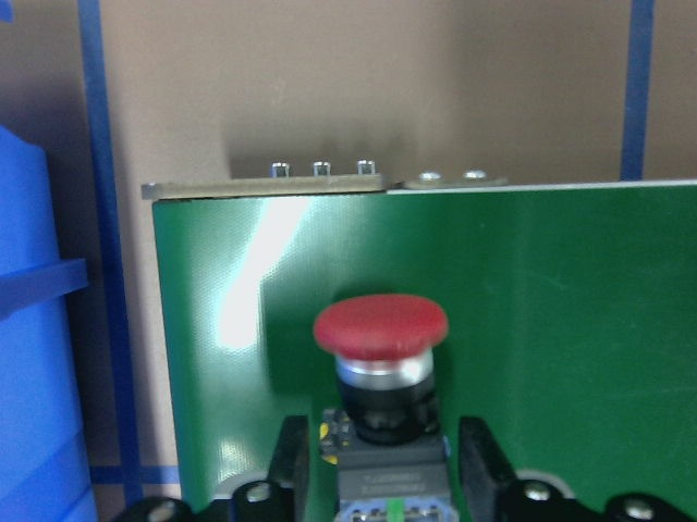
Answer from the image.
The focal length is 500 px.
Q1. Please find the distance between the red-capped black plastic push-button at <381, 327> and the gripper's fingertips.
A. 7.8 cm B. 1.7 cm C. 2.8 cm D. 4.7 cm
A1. D

